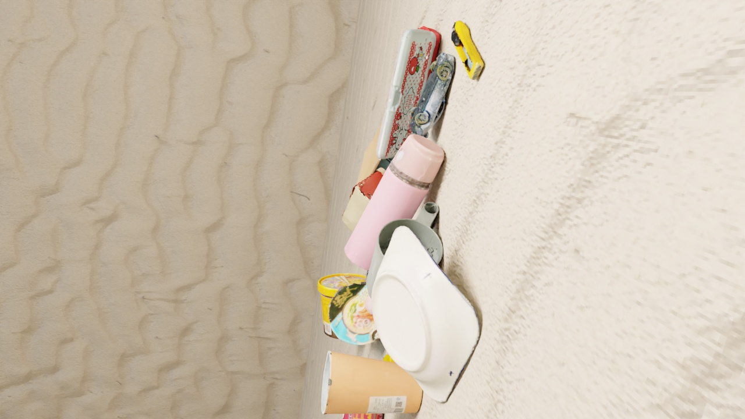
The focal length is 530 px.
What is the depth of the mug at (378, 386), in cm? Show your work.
Edges: (321, 390), (422, 390)
Physical size across the view ≈ 13.1 cm
Apparent size = 422 - 321 = 101 px
Distance = focal length * physical size / apparent size = 530 * 13.1 / 101 = 68.7 cm
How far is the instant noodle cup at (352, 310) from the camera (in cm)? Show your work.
Edges: (353, 283), (353, 345)
Physical size across the view ≈ 11.2 cm
Apparent size = 345 - 283 = 62 px
Distance = focal length * physical size / apparent size = 530 * 11.2 / 62 = 95.7 cm
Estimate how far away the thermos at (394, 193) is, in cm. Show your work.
Edges: (431, 140), (356, 265)
Physical size across the view ≈ 20.6 cm
Apparent size = sqrt((431 - 356)^2 + (265 - 140)^2) = 146 px
Distance = focal length * physical size / apparent size = 530 * 20.6 / 146 = 74.8 cm
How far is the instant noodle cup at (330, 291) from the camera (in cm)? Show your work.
Edges: (359, 274), (326, 335)
Physical size across the view ≈ 14.8 cm
Apparent size = sqrt((359 - 326)^2 + (335 - 274)^2) = 69 px
Distance = focal length * physical size / apparent size = 530 * 14.8 / 69 = 113.7 cm
